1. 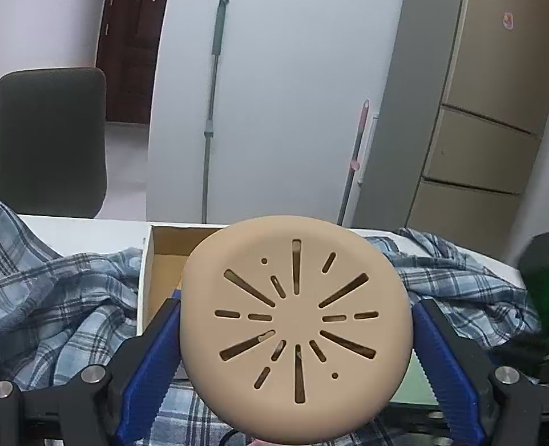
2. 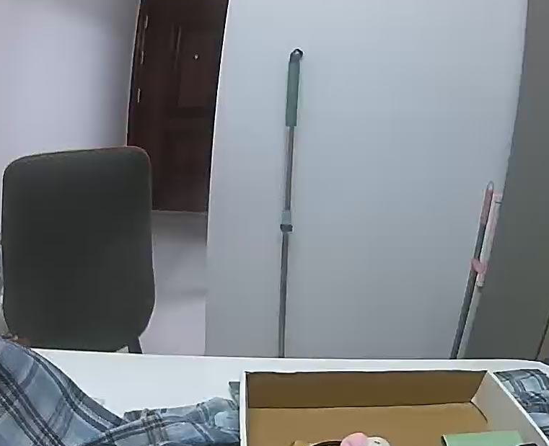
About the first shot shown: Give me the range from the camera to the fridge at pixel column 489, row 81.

Around 92.4 cm.

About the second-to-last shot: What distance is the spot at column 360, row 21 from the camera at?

I'd estimate 125.4 cm.

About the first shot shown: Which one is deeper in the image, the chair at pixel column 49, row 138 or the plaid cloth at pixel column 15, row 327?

That's the chair.

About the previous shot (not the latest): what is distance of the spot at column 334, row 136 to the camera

It's roughly 148.1 cm from the lens.

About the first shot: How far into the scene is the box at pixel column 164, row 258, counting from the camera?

About 40.3 cm from the camera.

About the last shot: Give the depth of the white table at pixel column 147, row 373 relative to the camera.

42.4 cm or so.

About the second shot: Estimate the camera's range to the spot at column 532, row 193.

Roughly 115.9 cm.

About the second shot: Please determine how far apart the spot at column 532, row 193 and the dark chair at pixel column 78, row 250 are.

I'd say 123.6 cm.

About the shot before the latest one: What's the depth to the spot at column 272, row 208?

I'd estimate 159.8 cm.

